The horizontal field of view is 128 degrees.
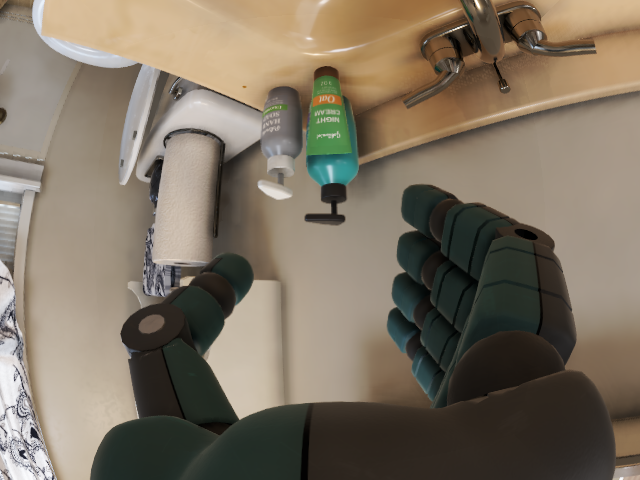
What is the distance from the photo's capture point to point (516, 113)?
0.265 meters

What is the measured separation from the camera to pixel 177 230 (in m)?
0.509

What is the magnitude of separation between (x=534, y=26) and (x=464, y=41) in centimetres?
8.8

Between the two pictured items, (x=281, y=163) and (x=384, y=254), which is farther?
(x=384, y=254)

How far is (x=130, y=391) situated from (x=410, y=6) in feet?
4.132

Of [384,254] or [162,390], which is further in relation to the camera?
[384,254]

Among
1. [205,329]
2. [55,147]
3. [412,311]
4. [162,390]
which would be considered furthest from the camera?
[55,147]

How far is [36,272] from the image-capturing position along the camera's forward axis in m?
0.609

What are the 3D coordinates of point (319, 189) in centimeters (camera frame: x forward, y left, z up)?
(49.8, 0.1, 8.9)

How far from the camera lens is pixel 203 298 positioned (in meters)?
0.128

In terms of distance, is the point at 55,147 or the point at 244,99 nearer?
the point at 244,99

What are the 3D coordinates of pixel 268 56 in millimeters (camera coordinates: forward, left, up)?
(300, 63, 226)

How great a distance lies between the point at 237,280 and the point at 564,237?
0.322 meters

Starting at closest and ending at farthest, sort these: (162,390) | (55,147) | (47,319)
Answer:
(162,390)
(47,319)
(55,147)

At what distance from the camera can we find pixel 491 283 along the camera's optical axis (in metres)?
0.063

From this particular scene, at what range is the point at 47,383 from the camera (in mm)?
558

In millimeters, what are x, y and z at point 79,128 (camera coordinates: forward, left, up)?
(749, 898, 416)

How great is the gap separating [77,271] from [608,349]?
1.253 m

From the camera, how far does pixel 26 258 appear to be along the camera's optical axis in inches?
23.06

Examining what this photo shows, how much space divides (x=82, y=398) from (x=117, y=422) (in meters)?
0.158

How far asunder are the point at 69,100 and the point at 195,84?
2.516 feet

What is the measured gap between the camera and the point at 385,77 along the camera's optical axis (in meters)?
0.342

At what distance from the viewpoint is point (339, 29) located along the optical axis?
0.288 m
